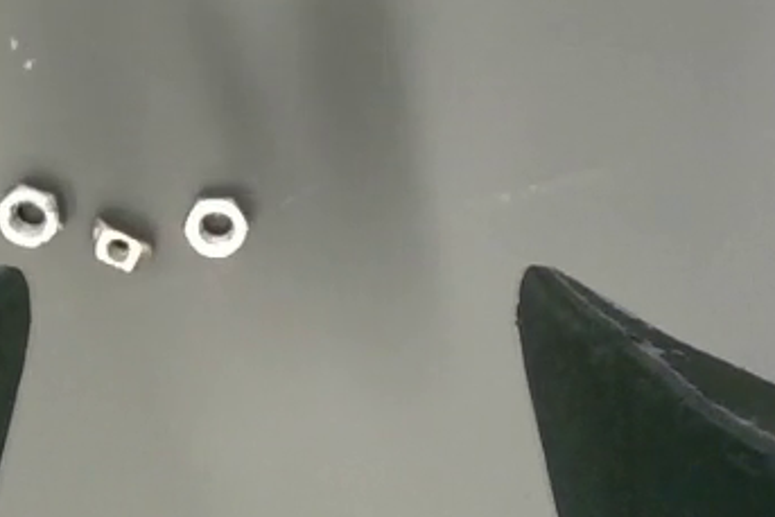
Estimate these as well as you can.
Seen from the camera, does reaching the small silver nut seen at <30, 220> from its right put the hand between the round nut seen at <215, 226> and the small silver nut seen at <30, 220>?
Answer: yes
Which vertical line of a 3x3 composition grid lies farther from the small silver nut seen at <30, 220>: left or right?
Answer: right
